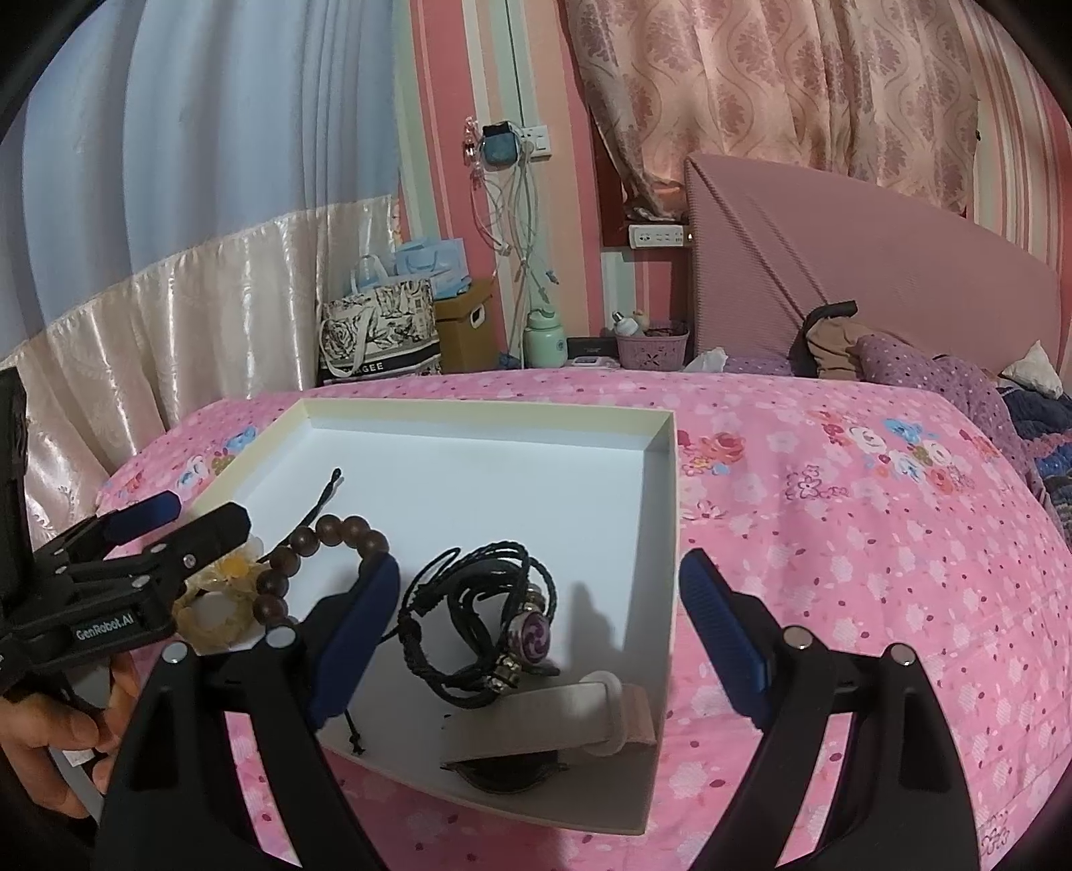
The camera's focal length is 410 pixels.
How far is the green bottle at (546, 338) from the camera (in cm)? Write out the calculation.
Real span ≈ 11.7 cm
Opposite edges: (522, 338), (565, 338)
Span in the image = 565 − 522 = 43 px
Distance from the camera = focal length × real span ÷ span in the image = 410 × 11.7 ÷ 43 = 111.6 cm
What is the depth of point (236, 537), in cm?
13.2
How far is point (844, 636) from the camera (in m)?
0.137
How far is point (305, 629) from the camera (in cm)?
7.2
